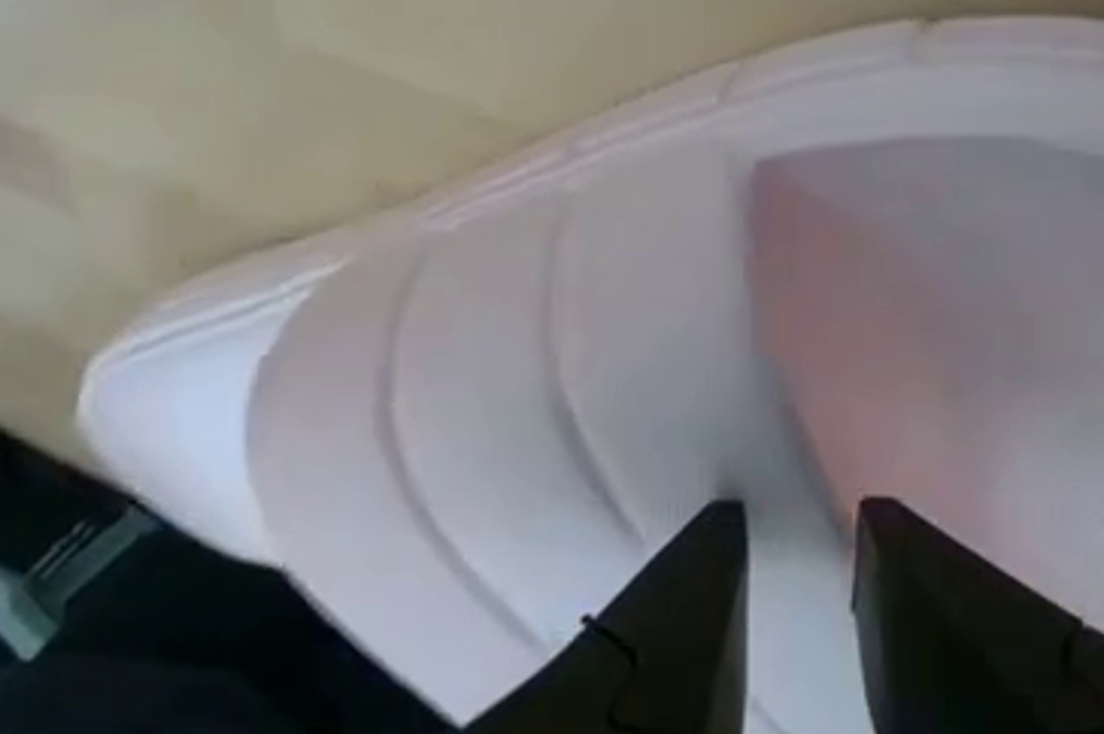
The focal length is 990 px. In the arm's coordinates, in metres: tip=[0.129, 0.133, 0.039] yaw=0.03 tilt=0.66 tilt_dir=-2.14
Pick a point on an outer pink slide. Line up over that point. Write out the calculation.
Outer pink slide: at (969, 265)
Going straight down, the gripper lands at: (888, 321)
Gap right in the picture: about 0.008 m
Gap up in the picture: about 0.011 m
Picture right, in the arm's axes = (cos(yaw), sin(yaw)) = (cos(0.03), sin(0.03)) = (1.000, 0.030)
Picture up, in the arm's axes = (-sin(yaw), cos(yaw)) = (-0.030, 1.000)
Move = gap right * picture right + gap up * picture up = 0.008 * (1.000, 0.030) + 0.011 * (-0.030, 1.000) = (0.008, 0.011) m
Goal = tip + move = (0.129, 0.133) + (0.008, 0.011) = (0.137, 0.144) m
Distance to move = sqrt(0.008^2 + 0.011^2) = 0.014 m
Already lined up (within 0.02 m)? 0.014 < 0.02, so yes
